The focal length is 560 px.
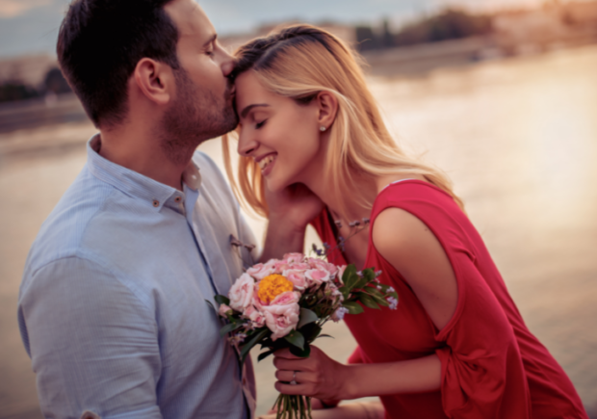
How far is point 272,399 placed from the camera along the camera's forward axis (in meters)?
5.38

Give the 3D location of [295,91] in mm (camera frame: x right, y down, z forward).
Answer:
(-14, -503, 2352)

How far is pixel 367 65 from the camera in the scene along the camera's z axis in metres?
2.79

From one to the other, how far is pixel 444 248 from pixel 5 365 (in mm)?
6306

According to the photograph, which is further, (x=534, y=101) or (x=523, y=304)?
(x=534, y=101)

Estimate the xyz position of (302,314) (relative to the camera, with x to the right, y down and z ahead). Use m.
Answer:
(0.01, 0.35, 1.88)

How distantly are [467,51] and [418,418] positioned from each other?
71.2 m

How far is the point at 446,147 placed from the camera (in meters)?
16.6

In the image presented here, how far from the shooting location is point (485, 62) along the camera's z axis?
6175cm

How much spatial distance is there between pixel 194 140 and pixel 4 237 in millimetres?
11931

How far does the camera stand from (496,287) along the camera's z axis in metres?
2.11

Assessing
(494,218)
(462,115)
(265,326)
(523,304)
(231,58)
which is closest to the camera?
(265,326)

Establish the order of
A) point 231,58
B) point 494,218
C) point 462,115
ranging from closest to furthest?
point 231,58 < point 494,218 < point 462,115

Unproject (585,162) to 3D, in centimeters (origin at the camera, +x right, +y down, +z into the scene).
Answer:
(698, -115, 1342)

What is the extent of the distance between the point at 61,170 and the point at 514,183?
1621 cm

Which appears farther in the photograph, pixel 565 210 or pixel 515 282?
pixel 565 210

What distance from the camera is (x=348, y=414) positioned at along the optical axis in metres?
2.60

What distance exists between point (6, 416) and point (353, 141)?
196 inches

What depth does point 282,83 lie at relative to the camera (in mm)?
2362

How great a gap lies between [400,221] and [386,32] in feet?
250

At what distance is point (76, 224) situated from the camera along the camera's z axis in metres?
1.79

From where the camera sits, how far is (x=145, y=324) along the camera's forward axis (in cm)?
177

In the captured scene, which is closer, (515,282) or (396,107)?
(515,282)
